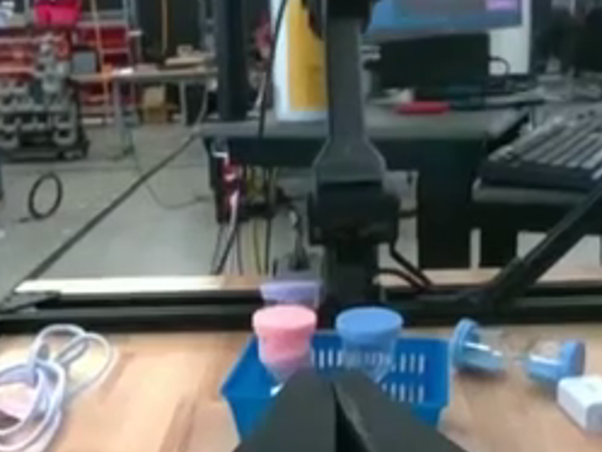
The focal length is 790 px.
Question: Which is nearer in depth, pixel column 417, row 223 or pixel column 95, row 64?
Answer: Pixel column 417, row 223.

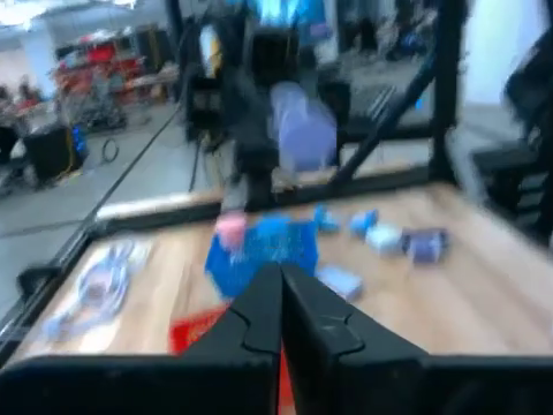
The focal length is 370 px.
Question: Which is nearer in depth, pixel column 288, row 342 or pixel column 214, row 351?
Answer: Pixel column 214, row 351.

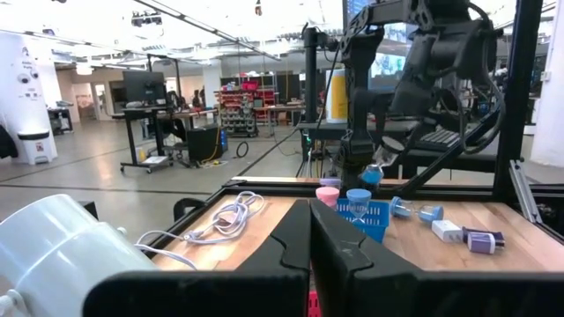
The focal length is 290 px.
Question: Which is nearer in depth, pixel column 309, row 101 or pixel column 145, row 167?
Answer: Pixel column 309, row 101.

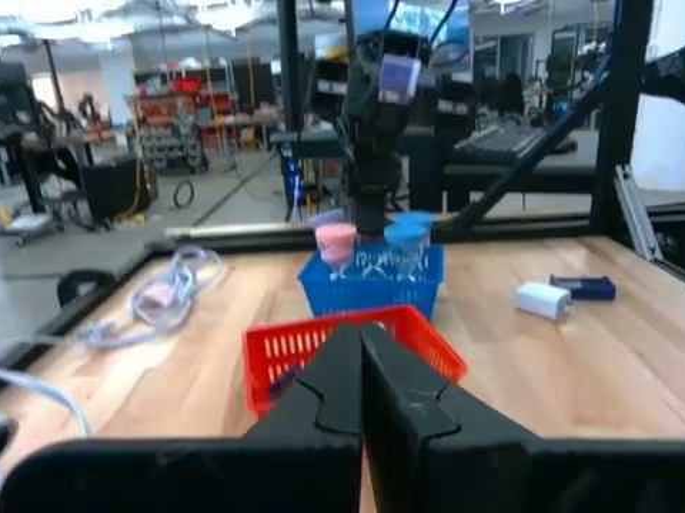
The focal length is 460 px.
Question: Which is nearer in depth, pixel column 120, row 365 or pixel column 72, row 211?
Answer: Pixel column 120, row 365.

